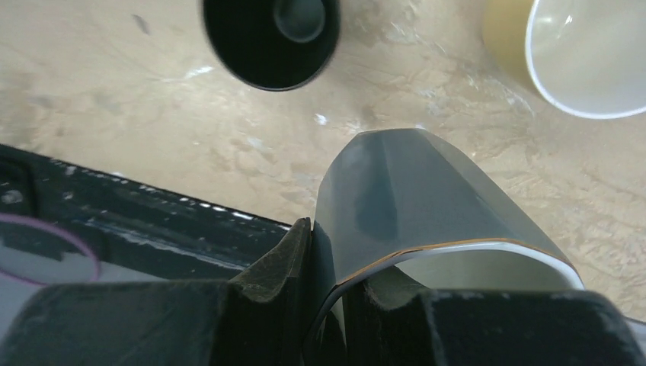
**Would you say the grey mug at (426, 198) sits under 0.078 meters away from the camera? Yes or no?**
No

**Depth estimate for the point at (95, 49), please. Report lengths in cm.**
It's roughly 26 centimeters from the lens.

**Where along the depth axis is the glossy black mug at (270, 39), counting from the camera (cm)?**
Approximately 22 centimeters.

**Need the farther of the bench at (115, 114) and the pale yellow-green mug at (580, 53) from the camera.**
The bench is more distant.

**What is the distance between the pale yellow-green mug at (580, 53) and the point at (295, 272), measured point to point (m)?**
They're about 0.21 meters apart.

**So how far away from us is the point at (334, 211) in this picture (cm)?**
I'd say 12 centimeters.

